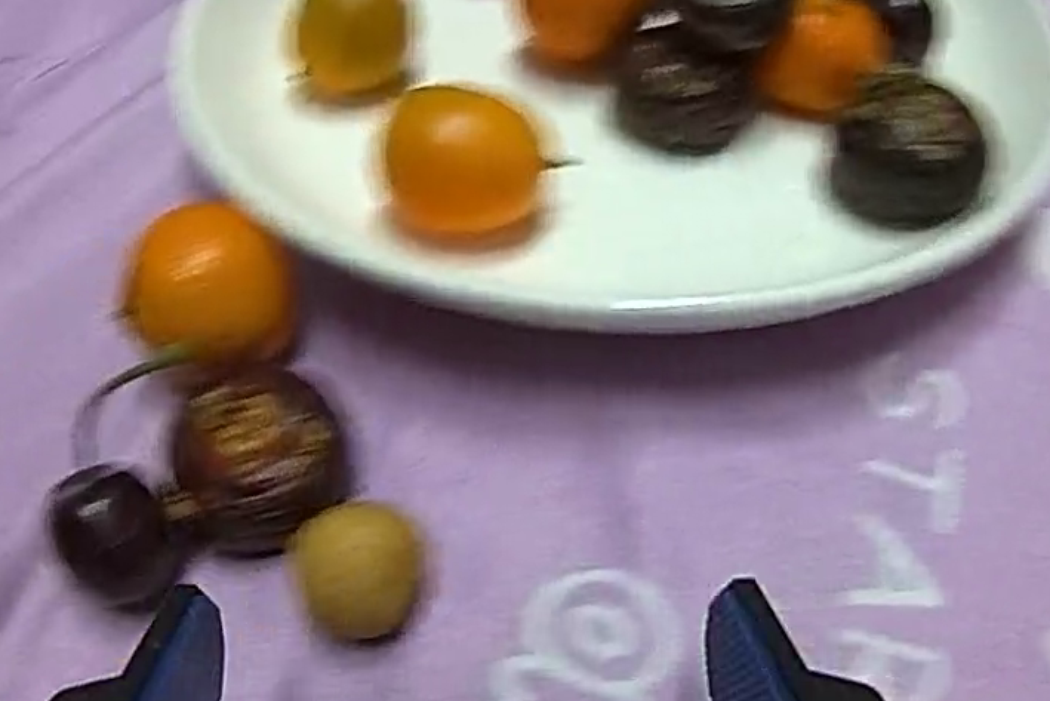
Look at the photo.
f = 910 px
**To help someone find the dark cherry at x=116, y=535, should I tell them to look left of the small tan fruit at x=357, y=572 in the image? Format: JSON**
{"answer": "yes"}

**To drop the dark cherry at x=116, y=535 out of the shot soonest, which way should the camera pan, right or left? Format: JSON**
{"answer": "right"}

**Viewed in portrait after an anticlockwise quarter-turn, does the small tan fruit at x=357, y=572 lie toward the top or bottom? Format: JSON**
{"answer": "bottom"}

**Where would you grab the white plate at x=1044, y=143, its left or right side, to pull it in toward the middle of the image? Format: JSON**
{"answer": "left"}

